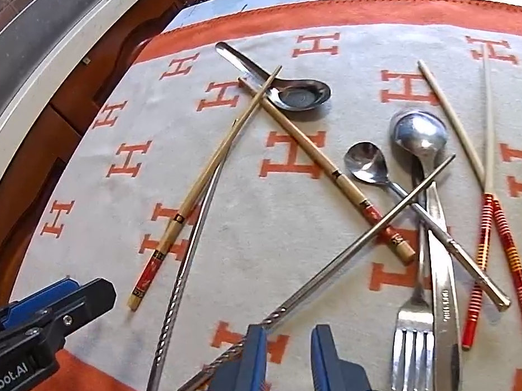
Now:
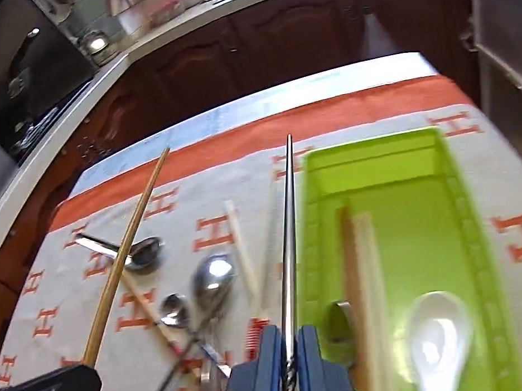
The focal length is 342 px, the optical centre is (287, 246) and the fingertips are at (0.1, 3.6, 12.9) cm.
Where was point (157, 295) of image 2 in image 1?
[329, 141]
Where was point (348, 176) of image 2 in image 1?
out of view
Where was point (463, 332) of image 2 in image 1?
out of view
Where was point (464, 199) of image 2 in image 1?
out of view
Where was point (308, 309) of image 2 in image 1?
out of view
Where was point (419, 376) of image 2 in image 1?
out of view
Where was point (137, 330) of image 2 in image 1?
[296, 178]
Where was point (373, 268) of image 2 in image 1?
out of view
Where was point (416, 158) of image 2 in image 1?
out of view
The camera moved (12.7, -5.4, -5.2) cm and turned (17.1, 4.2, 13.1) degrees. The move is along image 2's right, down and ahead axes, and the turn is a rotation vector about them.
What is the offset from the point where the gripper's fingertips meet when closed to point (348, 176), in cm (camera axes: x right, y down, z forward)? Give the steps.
Same point in image 1: out of view, so can't triangulate
Depth ≈ 28.5 cm
Right of the camera ≈ 5.3 cm
Down from the camera ≈ -5.9 cm
From the fingertips = (right, down, depth) − fingertips = (5.3, -5.9, 28.5) − (0.1, 3.6, 12.9) = (5.2, -9.5, 15.6) cm
Between the fingers? no
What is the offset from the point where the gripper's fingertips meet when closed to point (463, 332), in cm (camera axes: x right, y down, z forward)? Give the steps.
Same point in image 1: out of view, so can't triangulate
Depth ≈ 18.0 cm
Right of the camera ≈ 10.5 cm
Down from the camera ≈ 5.2 cm
From the fingertips = (right, down, depth) − fingertips = (10.5, 5.2, 18.0) − (0.1, 3.6, 12.9) = (10.4, 1.6, 5.1) cm
Between the fingers? no
